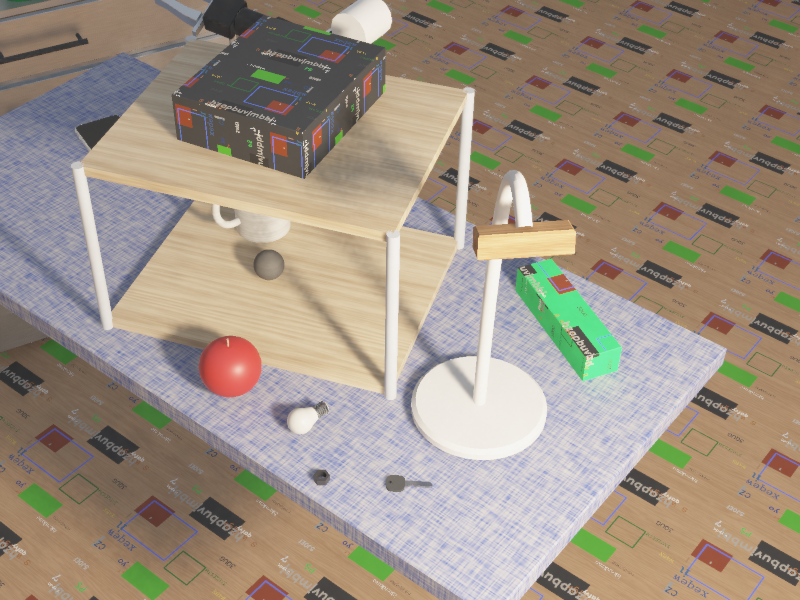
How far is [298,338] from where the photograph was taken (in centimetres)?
152.0

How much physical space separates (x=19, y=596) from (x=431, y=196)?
138.8 centimetres

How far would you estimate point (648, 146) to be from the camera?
3218 mm

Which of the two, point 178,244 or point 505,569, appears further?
point 178,244

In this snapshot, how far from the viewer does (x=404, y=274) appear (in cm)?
161.4

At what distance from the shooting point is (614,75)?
3.476 m

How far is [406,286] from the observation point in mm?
1596

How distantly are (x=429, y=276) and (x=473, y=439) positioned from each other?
0.290 m

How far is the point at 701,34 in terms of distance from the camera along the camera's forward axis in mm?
3656

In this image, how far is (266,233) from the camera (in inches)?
64.88

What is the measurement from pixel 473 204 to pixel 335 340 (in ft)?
5.081

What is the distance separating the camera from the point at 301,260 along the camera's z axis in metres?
1.631

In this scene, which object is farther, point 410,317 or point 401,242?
point 401,242

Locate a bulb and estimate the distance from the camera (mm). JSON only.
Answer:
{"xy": [306, 417], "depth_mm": 1404}

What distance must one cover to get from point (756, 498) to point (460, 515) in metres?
1.192

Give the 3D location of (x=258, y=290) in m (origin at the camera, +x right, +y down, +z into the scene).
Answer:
(-0.181, -0.012, 1.585)

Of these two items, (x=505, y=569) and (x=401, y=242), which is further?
(x=401, y=242)

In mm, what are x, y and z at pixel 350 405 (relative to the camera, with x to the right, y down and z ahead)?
(-58, 124, 1455)
